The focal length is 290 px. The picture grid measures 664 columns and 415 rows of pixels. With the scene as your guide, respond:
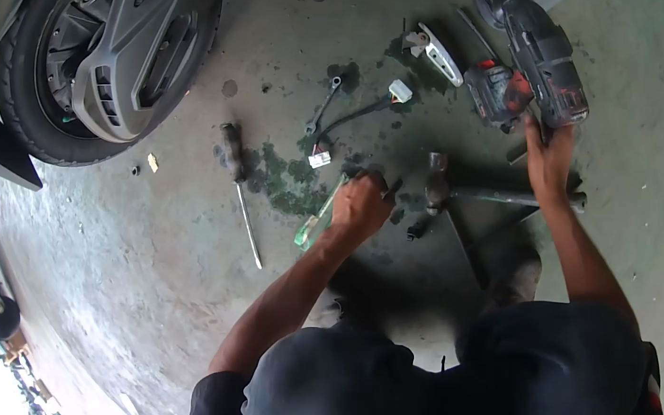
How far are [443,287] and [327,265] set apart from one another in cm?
29.1

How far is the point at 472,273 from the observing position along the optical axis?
1.683ft

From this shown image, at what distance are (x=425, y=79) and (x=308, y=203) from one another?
12.84 inches

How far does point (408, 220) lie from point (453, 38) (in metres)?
0.361

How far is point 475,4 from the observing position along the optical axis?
41.9cm

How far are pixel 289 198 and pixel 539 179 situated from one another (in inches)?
17.41

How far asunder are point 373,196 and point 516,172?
0.963 feet

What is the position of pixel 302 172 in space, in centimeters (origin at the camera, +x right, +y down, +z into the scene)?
(-5.7, -6.7, 56.1)

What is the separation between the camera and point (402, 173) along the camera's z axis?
52.2 cm

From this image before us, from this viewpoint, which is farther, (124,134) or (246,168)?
(246,168)

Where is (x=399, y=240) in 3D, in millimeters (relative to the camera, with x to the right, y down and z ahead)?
(128, 64, 543)

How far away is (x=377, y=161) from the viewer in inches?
20.65

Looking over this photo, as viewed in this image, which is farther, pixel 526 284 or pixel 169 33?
pixel 526 284

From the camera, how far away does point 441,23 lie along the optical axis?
0.448 metres

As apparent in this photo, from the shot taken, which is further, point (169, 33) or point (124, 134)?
point (124, 134)

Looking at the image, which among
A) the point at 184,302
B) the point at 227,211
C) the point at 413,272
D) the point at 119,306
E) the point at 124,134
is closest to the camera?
the point at 124,134

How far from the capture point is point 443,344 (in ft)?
1.826

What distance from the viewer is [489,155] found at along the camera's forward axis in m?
0.475

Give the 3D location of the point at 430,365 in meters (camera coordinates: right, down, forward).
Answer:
(0.223, 0.363, 0.569)

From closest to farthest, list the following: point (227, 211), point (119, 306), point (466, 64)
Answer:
1. point (466, 64)
2. point (227, 211)
3. point (119, 306)

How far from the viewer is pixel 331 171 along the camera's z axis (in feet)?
1.795

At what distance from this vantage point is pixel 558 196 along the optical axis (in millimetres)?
291

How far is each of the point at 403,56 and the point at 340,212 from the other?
31.6 centimetres
